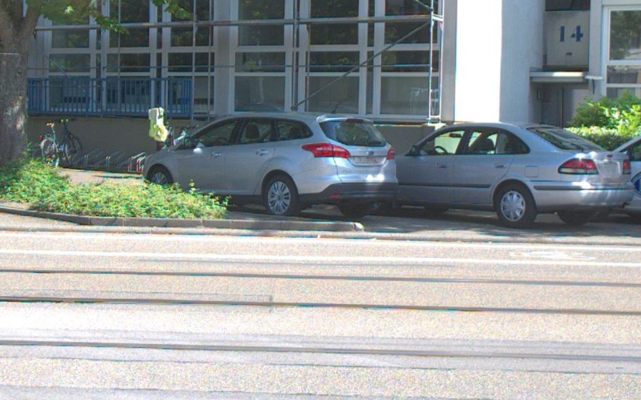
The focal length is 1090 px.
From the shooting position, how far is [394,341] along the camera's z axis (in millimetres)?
7213

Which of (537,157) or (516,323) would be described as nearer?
(516,323)

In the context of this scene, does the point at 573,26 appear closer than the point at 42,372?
No

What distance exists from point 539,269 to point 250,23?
14.5 metres

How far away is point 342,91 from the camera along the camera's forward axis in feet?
80.4

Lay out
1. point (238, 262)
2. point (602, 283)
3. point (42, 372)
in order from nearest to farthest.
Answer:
1. point (42, 372)
2. point (602, 283)
3. point (238, 262)

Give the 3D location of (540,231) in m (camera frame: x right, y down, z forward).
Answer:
(3.02, 0.40, 15.39)

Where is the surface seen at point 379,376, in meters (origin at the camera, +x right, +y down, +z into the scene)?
(0.32, 0.94, 6.21)

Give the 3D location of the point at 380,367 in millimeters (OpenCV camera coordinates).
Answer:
(350, 944, 6543)

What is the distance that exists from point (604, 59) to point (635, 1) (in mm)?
1596

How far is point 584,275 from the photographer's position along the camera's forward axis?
10611mm

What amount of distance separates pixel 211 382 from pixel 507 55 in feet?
72.4

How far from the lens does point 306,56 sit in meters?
24.8

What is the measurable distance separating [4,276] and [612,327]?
5.08 meters

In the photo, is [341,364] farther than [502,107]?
No

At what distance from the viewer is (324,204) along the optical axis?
49.4 ft

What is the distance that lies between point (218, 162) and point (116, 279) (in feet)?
22.5

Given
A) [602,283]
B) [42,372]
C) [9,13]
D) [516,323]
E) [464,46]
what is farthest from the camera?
[464,46]

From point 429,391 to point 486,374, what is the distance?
59 centimetres

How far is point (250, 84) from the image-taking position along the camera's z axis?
2577 centimetres

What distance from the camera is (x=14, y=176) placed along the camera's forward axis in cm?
1645

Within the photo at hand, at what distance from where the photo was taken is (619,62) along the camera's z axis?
28.9m

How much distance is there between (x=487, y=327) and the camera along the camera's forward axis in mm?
7789
